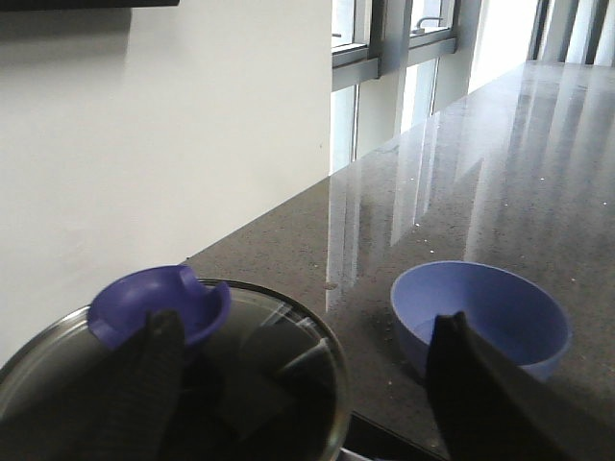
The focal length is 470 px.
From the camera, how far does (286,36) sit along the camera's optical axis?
2.131ft

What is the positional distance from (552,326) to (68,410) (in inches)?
17.13

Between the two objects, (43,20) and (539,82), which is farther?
(539,82)

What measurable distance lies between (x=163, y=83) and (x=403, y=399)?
383 mm

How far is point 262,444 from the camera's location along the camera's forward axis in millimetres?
200

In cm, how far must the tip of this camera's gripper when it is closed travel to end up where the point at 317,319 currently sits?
16.3

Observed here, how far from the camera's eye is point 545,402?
0.251 ft

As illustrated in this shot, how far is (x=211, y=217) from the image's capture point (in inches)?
24.06

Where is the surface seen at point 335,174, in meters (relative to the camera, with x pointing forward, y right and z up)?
(0.862, 0.050, 0.068)

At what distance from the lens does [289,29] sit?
652 millimetres

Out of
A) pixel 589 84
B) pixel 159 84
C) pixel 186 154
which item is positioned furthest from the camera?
pixel 589 84

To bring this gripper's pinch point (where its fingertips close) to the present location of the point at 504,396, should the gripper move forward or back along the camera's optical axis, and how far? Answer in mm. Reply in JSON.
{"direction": "back", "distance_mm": 38}

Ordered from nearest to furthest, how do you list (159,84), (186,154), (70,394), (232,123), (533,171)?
(70,394) → (159,84) → (186,154) → (232,123) → (533,171)

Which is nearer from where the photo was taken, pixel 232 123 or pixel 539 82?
pixel 232 123

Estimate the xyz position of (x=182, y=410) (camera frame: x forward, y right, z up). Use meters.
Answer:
(0.213, -0.056, -0.089)

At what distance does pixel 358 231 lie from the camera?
2.201ft

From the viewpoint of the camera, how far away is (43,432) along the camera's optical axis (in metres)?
0.063

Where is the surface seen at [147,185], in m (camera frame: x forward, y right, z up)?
(0.507, -0.171, 0.027)

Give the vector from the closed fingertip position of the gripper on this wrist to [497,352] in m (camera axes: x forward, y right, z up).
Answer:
(-0.025, 0.037, 0.006)

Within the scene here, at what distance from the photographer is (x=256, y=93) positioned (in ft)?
2.043

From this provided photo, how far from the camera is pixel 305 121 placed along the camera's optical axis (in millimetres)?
742

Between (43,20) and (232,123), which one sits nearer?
(43,20)

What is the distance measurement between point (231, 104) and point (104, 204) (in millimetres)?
202

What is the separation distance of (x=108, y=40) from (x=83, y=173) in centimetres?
12.3

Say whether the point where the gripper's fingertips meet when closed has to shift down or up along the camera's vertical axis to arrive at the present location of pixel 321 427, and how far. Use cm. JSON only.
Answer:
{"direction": "down", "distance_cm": 6.1}

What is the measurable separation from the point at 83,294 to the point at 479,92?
1.358m

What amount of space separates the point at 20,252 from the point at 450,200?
59.9 centimetres
